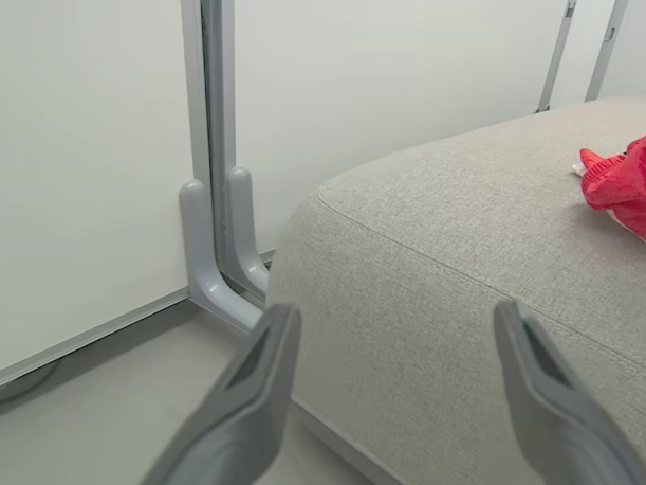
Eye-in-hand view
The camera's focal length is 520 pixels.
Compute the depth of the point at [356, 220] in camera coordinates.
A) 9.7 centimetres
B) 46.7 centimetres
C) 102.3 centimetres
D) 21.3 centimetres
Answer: B
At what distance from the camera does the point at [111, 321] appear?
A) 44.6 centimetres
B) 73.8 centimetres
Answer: B
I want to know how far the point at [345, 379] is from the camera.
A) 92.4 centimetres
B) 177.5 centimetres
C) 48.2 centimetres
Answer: C
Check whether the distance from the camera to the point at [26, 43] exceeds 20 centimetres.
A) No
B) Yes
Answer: B
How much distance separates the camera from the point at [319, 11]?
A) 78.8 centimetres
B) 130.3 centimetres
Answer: A
